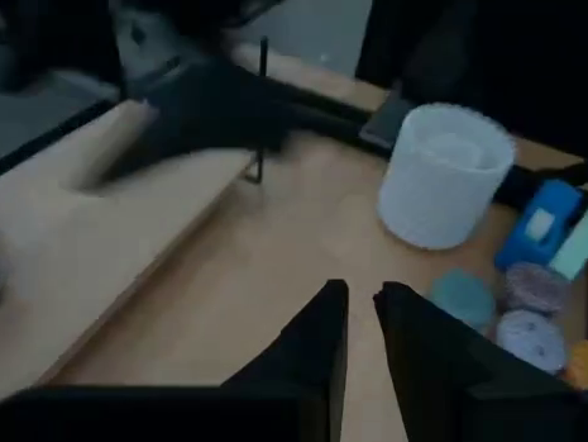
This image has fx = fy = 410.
Between point x=81, y=167 and point x=325, y=139, the one lying at greater depth is point x=325, y=139.
Measured from the camera, point x=406, y=246 is 0.473 m away.
When point x=280, y=257 and point x=453, y=332 are compared by distance to the camera, the closer is point x=453, y=332.
Point x=460, y=18 is at a depth of 0.466 m.
